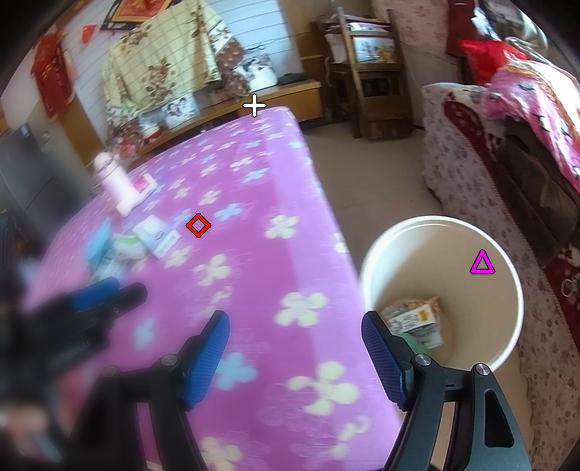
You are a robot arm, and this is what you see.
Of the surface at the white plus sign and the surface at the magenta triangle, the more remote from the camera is the surface at the white plus sign.
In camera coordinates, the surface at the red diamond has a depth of 0.306 m.
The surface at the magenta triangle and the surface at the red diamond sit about 0.468 m from each other.
